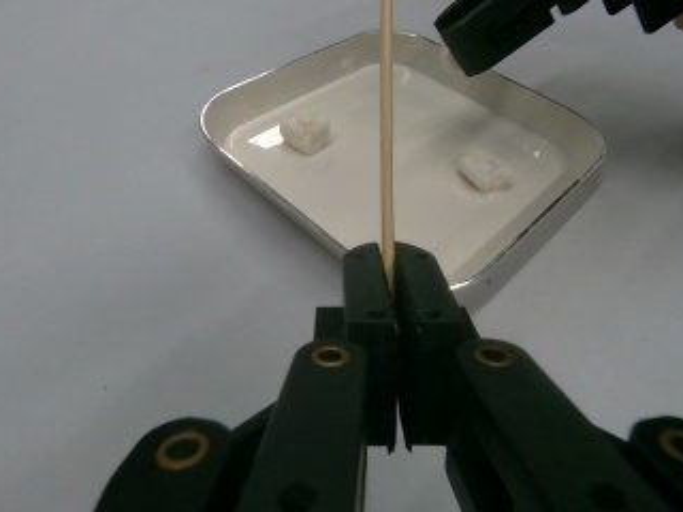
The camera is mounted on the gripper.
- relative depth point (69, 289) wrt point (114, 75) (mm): -90
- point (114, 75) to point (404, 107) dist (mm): 164
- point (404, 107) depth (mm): 253
